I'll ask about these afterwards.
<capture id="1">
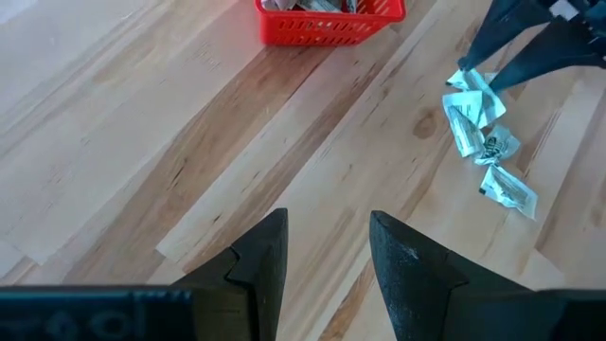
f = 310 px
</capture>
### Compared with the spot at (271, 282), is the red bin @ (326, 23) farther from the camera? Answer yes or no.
yes

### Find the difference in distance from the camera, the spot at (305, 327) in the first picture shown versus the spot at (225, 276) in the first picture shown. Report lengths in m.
0.161 m

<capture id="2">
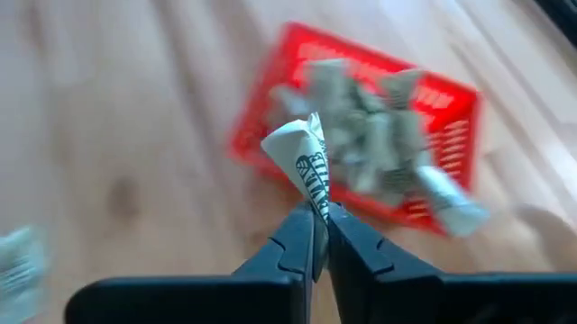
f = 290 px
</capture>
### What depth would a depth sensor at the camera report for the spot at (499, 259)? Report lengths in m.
0.229 m

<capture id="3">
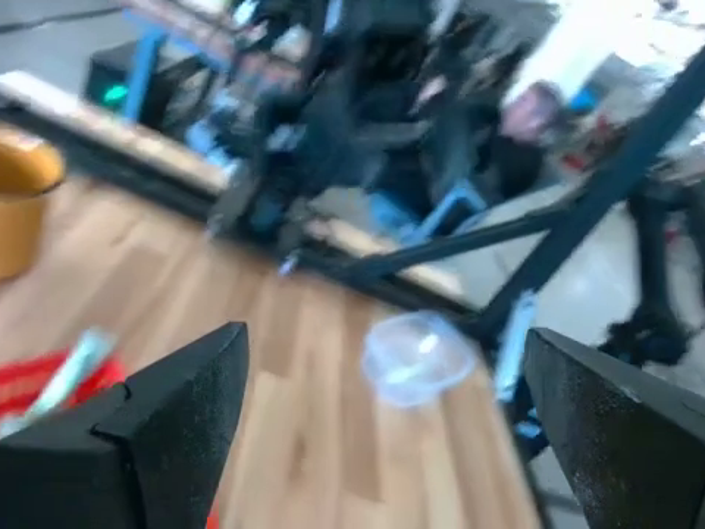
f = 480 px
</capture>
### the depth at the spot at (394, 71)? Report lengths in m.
0.352 m

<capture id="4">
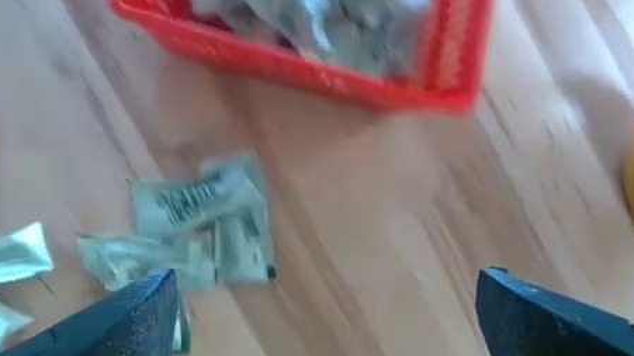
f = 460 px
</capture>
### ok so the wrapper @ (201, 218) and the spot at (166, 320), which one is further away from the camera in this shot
the wrapper @ (201, 218)

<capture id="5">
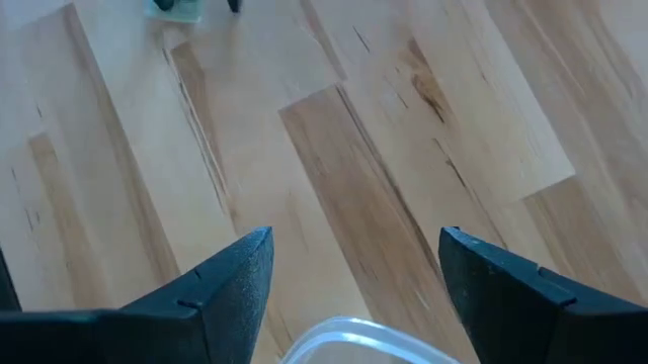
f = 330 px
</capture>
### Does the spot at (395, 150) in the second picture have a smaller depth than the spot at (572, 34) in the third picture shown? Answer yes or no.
yes

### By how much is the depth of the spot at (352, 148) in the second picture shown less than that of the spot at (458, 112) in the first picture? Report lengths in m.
0.085 m

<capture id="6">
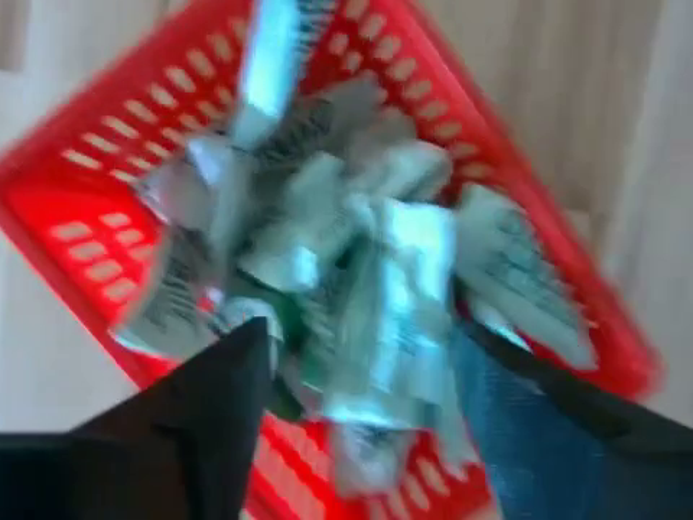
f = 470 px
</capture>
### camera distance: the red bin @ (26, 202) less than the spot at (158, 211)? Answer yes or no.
yes

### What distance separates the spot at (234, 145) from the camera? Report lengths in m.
0.131 m

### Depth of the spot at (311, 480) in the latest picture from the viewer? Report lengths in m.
0.149 m

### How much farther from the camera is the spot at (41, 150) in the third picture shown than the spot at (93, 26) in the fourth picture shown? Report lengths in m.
0.189 m

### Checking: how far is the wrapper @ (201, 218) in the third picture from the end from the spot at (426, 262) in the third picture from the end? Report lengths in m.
0.120 m

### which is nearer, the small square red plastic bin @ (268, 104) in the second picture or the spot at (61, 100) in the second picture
the small square red plastic bin @ (268, 104) in the second picture

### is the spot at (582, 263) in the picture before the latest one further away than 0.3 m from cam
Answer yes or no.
no

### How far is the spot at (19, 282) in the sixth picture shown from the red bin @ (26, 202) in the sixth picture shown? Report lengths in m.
0.067 m

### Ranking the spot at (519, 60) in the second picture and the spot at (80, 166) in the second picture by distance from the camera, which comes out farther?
the spot at (519, 60) in the second picture

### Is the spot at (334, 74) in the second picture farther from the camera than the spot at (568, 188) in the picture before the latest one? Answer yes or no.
yes

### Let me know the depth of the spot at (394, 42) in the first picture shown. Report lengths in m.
0.293 m

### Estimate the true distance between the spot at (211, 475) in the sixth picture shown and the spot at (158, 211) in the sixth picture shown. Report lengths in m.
0.112 m

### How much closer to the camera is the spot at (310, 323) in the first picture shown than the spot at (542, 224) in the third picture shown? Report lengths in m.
0.409 m

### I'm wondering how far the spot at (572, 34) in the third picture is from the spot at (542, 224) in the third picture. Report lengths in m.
3.459 m

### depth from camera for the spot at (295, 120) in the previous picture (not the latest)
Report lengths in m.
0.187 m

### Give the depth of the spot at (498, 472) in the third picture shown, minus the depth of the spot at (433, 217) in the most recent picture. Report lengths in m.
0.389 m

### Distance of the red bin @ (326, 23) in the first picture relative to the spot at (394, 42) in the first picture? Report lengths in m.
0.101 m

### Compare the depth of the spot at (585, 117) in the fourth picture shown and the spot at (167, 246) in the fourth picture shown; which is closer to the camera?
the spot at (167, 246) in the fourth picture shown

